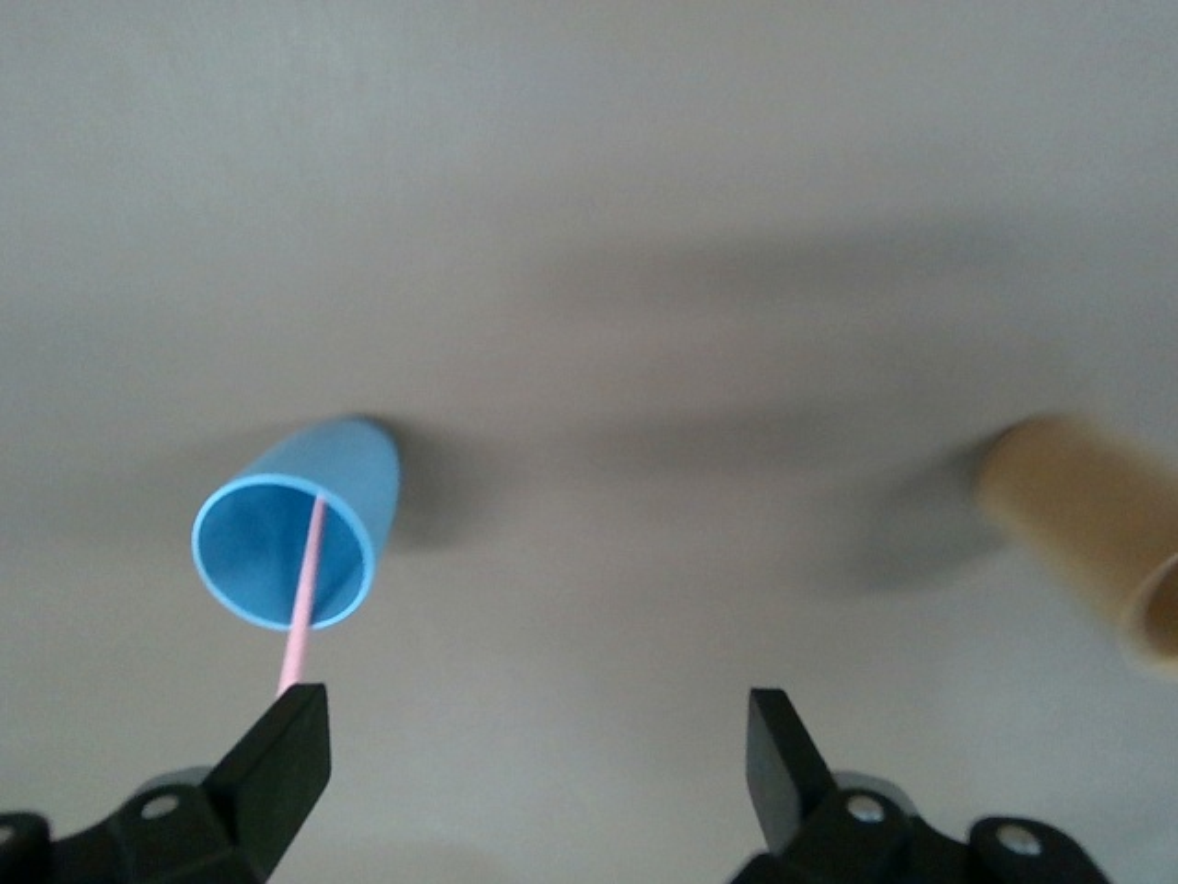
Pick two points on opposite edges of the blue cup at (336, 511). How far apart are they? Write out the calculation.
True size ≈ 10.2 cm
Edge pixels: (222, 600), (398, 463)
Size in pixels = sqrt((398 - 222)^2 + (600 - 463)^2) = 223 px
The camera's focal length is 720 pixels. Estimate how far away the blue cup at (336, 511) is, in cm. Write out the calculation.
Distance from the camera = focal length * true size / size in pixels = 720 * 10.2 / 223 = 32.9 cm
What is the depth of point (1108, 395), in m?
0.40
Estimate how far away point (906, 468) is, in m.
0.41
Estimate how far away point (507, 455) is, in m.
0.40
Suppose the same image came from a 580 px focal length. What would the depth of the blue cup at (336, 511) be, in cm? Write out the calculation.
Distance from the camera = focal length * true size / size in pixels = 580 * 10.2 / 223 = 26.5 cm
